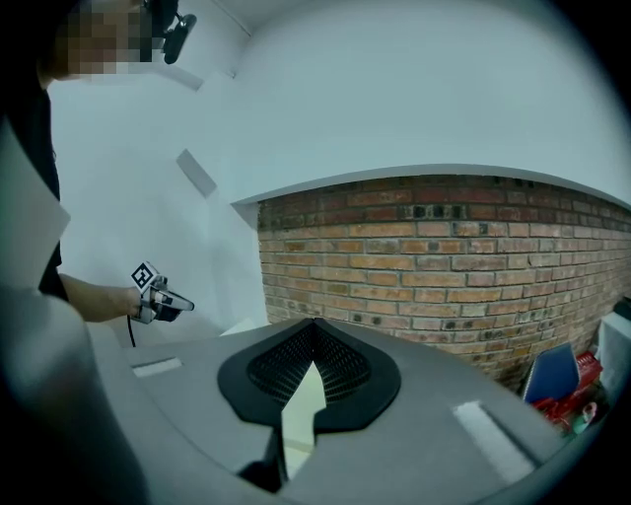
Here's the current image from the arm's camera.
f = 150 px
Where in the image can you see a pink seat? I can't spot any pink seat.
